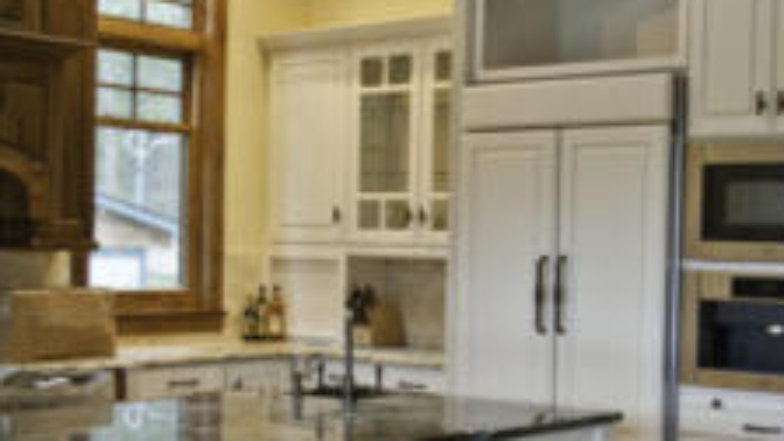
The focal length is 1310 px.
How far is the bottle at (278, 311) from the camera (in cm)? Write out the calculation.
Endpoints: (276, 283), (277, 340)
True size ≈ 31.7 cm
Size in pixels = √((277 - 276)² + (340 - 283)²) = 57 px
Distance from the camera = focal length · true size / size in pixels = 1310 · 31.7 / 57 = 728.5 cm
